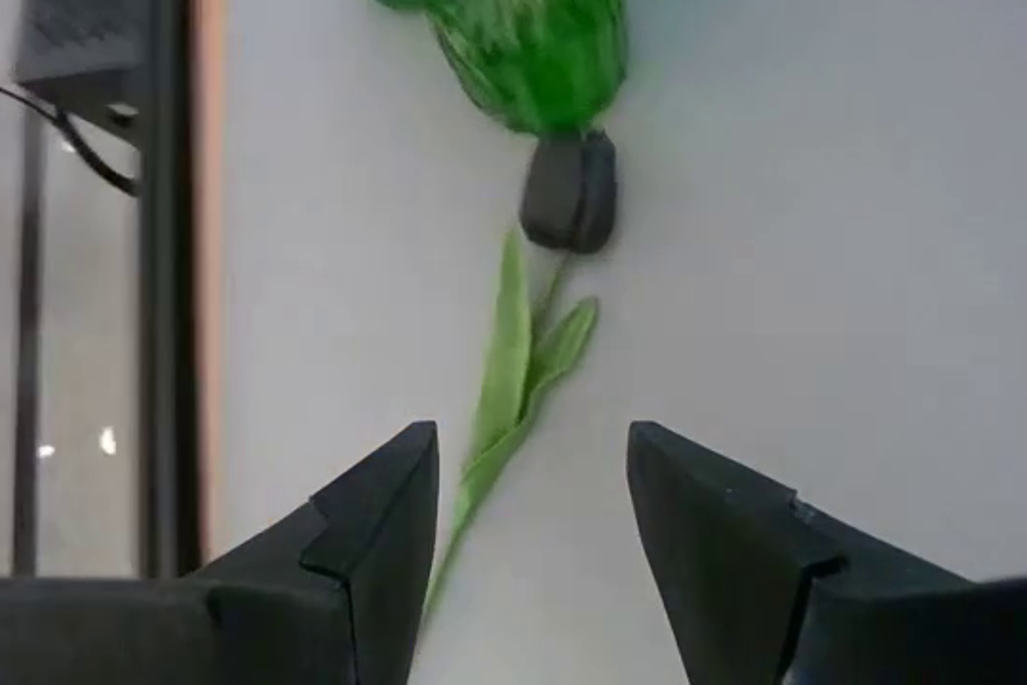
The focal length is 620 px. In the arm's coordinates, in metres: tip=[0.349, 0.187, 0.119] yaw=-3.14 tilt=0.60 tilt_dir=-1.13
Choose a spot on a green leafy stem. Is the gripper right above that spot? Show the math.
Green leafy stem: at (504, 391)
Where the gripper would land: (611, 460)
Error right in the picture ≈ -0.039 m
Error up in the picture ≈ 0.026 m
Picture right, in the arm's axes = (cos(yaw), sin(yaw)) = (cos(-3.14), sin(-3.14)) = (-1.000, -0.002)
Picture up, in the arm's axes = (-sin(yaw), cos(yaw)) = (0.002, -1.000)
Move = error right × picture right + error up × picture up = -0.039 × (-1.000, -0.002) + 0.026 × (0.002, -1.000) = (0.039, -0.026) m
Goal = tip + move = (0.349, 0.187) + (0.039, -0.026) = (0.388, 0.161) m
Length of the move = √(0.039² + (-0.026)²) = 0.047 m
Lined up (within 0.02 m)? 0.047 ≥ 0.02, so no
